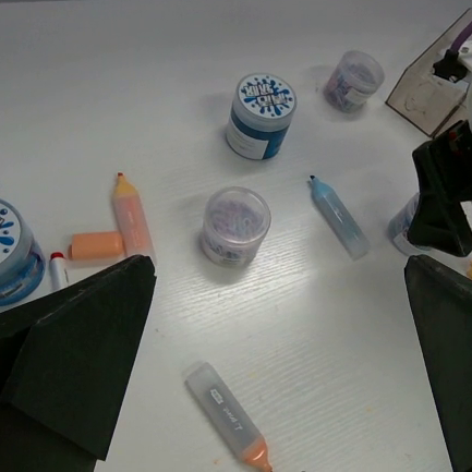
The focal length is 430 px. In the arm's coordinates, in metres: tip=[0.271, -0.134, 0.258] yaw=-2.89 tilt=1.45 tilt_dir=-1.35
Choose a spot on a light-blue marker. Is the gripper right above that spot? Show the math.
Light-blue marker: pixel (325, 196)
Spot straight below the gripper: (212, 385)
Offset right in the picture: about 0.102 m
Offset up in the picture: about 0.197 m
Picture right, in the arm's axes = (cos(yaw), sin(yaw)) = (cos(-2.89), sin(-2.89)) = (-0.969, -0.249)
Picture up, in the arm's axes = (-sin(yaw), cos(yaw)) = (0.249, -0.969)
Move = offset right * picture right + offset up * picture up = 0.102 * (-0.969, -0.249) + 0.197 * (0.249, -0.969) = (-0.050, -0.216) m
New position = tip + move = (0.271, -0.134) + (-0.050, -0.216) = (0.221, -0.350) m
Distance to move = sqrt((-0.050)^2 + (-0.216)^2) = 0.222 m
Lined up (within 0.02 m)? 0.222 >= 0.02, so no
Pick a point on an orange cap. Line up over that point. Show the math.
Orange cap: pixel (92, 245)
Spot straight below the gripper: (212, 385)
Offset right in the picture: about -0.113 m
Offset up in the picture: about 0.106 m
Picture right, in the arm's axes = (cos(yaw), sin(yaw)) = (cos(-2.89), sin(-2.89)) = (-0.969, -0.249)
Picture up, in the arm's axes = (-sin(yaw), cos(yaw)) = (0.249, -0.969)
Move = offset right * picture right + offset up * picture up = -0.113 * (-0.969, -0.249) + 0.106 * (0.249, -0.969) = (0.136, -0.075) m
New position = tip + move = (0.271, -0.134) + (0.136, -0.075) = (0.407, -0.209) m
Distance to move = sqrt(0.136^2 + (-0.075)^2) = 0.155 m
Already lined up (within 0.02 m)? 0.155 >= 0.02, so no
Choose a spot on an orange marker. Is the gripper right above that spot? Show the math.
Orange marker: pixel (129, 209)
Spot straight below the gripper: (212, 385)
Offset right in the picture: about -0.090 m
Offset up in the picture: about 0.147 m
Picture right, in the arm's axes = (cos(yaw), sin(yaw)) = (cos(-2.89), sin(-2.89)) = (-0.969, -0.249)
Picture up, in the arm's axes = (-sin(yaw), cos(yaw)) = (0.249, -0.969)
Move = offset right * picture right + offset up * picture up = -0.090 * (-0.969, -0.249) + 0.147 * (0.249, -0.969) = (0.124, -0.120) m
New position = tip + move = (0.271, -0.134) + (0.124, -0.120) = (0.395, -0.254) m
Distance to move = sqrt(0.124^2 + (-0.120)^2) = 0.173 m
Lined up (within 0.02 m)? 0.173 >= 0.02, so no
